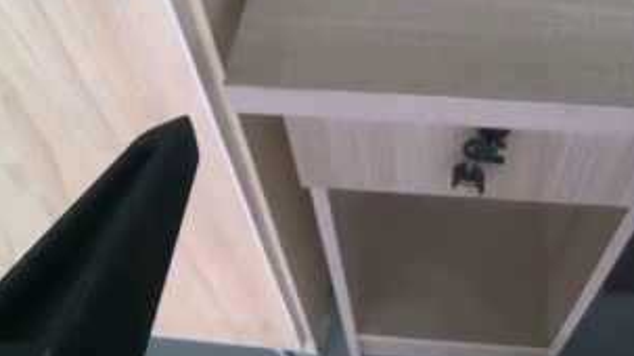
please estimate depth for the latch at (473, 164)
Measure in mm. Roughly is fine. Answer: The z-distance from the camera to the latch at (473, 164) is 462 mm.
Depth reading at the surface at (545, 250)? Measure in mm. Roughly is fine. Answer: From the lens, the surface at (545, 250) is about 969 mm away.
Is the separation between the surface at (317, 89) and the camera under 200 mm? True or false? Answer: False.
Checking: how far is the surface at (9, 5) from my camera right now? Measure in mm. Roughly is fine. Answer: The surface at (9, 5) appears at a camera distance of 453 mm.
